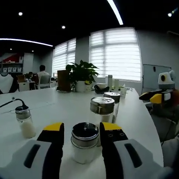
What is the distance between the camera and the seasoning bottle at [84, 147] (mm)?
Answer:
It's about 93 mm away.
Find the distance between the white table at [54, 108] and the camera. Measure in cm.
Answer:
38.1 cm.
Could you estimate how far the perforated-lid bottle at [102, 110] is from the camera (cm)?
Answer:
14.5 cm, roughly.
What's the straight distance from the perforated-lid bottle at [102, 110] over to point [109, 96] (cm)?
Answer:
About 8.5 cm.
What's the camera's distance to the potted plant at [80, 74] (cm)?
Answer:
Close to 84.8 cm.
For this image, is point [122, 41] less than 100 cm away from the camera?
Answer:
No.
